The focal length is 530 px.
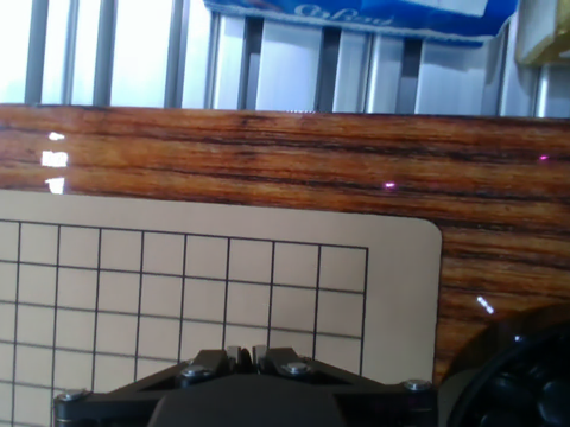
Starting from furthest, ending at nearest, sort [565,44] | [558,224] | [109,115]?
[109,115], [558,224], [565,44]

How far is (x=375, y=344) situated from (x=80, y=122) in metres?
0.195

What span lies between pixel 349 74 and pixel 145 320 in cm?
16.8

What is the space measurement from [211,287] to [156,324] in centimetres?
3.7

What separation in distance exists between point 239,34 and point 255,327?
0.153 m

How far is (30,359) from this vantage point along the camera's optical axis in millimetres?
293

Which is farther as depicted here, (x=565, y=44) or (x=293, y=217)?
(x=293, y=217)

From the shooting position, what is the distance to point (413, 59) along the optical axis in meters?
0.269

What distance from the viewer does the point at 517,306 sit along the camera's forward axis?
26.7 centimetres

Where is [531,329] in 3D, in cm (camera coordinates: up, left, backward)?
(-4.8, -10.1, -22.8)

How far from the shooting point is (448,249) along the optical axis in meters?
0.269

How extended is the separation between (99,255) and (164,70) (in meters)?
0.106

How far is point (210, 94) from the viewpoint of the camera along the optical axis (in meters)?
0.281

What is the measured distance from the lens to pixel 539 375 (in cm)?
22.5

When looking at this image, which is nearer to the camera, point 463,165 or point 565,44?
point 565,44

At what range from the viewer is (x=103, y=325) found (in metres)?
0.288

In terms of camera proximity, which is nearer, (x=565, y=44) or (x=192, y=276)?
(x=565, y=44)

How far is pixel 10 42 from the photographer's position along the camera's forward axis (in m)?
0.291

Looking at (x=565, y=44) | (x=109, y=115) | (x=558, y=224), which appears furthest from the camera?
(x=109, y=115)

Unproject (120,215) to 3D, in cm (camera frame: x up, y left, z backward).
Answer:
(-0.1, 8.9, -28.5)

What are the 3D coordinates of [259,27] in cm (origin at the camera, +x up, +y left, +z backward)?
(9.6, 1.3, -27.7)

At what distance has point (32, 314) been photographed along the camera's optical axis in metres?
0.292
